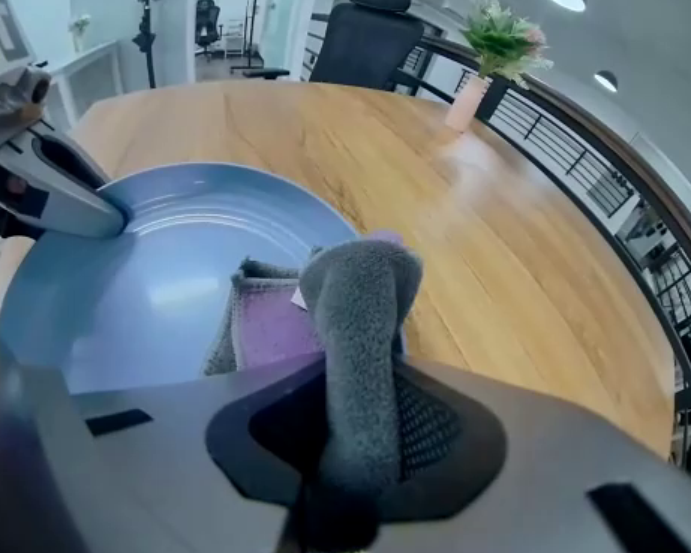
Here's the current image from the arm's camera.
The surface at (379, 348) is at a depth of 0.09 meters.
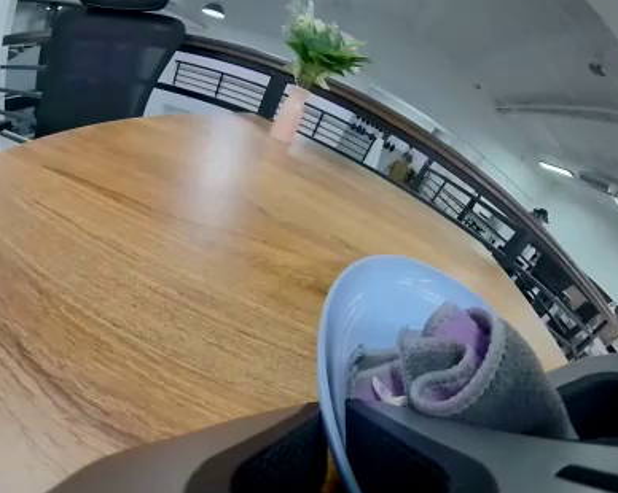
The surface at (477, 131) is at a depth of 4.39 meters.
